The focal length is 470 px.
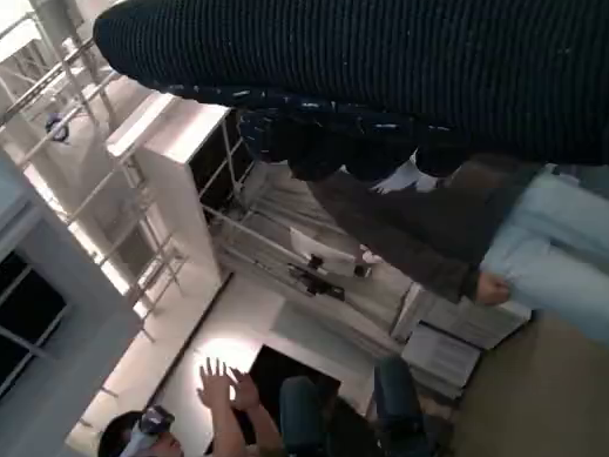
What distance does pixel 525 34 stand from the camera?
0.219ft

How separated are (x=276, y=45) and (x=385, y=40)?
0.063ft

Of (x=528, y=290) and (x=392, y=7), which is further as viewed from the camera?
(x=528, y=290)

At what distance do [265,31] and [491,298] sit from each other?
40.50 inches

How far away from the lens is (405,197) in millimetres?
1037

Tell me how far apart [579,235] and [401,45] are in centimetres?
111.0

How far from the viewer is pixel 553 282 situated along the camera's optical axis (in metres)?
1.003

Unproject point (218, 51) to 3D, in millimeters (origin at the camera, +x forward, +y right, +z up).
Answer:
(86, -16, 32)

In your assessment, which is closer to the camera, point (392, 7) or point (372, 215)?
point (392, 7)

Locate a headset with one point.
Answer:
[144, 432]

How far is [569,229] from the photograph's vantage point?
39.88 inches

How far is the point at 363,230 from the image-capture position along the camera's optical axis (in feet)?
3.638

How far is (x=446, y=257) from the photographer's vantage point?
3.462ft

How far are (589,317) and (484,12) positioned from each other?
3.706ft

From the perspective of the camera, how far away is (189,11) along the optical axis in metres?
0.087

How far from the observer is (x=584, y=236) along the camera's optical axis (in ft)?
3.327

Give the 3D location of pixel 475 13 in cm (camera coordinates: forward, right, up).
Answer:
(6.9, 2.5, 3.2)
